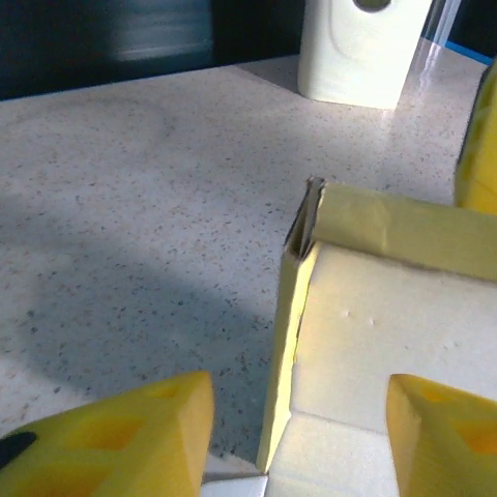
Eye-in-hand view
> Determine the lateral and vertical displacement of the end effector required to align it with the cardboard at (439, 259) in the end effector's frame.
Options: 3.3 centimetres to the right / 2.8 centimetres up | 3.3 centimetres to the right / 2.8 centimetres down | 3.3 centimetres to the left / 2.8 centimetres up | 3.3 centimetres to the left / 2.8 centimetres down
3.3 centimetres to the right / 2.8 centimetres up
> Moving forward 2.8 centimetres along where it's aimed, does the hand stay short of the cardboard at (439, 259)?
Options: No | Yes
No
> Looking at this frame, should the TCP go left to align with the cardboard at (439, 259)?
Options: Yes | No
No
